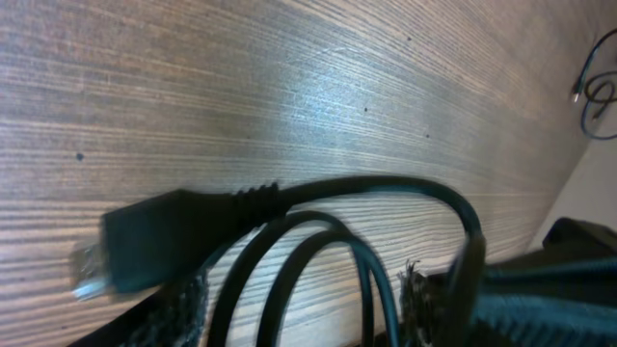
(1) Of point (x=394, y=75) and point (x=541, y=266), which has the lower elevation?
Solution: Point (x=394, y=75)
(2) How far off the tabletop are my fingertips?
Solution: 11.2 centimetres
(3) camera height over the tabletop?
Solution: 16.7 centimetres
